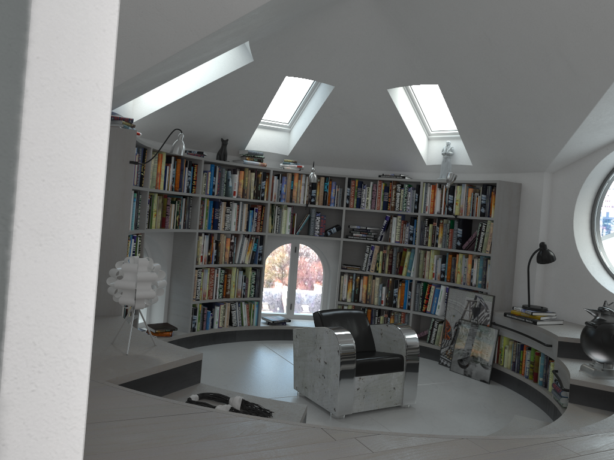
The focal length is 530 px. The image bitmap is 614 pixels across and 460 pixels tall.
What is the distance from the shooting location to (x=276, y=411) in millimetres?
2719

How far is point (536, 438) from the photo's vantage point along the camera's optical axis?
7.19 feet

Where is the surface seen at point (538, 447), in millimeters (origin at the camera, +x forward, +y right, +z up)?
(2104, 917, -926)

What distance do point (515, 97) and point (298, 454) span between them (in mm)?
3915

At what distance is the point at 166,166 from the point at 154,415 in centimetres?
347

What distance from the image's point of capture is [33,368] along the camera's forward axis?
41.7 inches

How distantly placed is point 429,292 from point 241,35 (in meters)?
3.72

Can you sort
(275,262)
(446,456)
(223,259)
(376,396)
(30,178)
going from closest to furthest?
1. (30,178)
2. (446,456)
3. (376,396)
4. (223,259)
5. (275,262)

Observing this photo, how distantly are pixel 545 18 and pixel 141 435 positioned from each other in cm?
373

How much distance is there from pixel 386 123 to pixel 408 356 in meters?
2.75

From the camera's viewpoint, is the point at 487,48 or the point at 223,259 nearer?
the point at 487,48

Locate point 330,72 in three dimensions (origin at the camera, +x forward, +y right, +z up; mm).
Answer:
(5473, 238, 1456)

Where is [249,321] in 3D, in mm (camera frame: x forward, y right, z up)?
(6250, -680, -1270)

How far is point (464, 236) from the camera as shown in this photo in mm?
5958

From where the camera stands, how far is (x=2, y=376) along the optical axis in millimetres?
1033

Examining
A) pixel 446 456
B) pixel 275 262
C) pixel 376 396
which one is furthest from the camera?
pixel 275 262

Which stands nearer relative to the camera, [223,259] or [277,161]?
[223,259]

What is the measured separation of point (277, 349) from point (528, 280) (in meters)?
2.74

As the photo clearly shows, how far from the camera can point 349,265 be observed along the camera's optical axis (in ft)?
21.5

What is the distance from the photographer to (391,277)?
6.36 metres

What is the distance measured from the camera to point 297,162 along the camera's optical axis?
22.1 ft

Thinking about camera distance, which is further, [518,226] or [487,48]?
[518,226]

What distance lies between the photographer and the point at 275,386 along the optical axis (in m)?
4.69
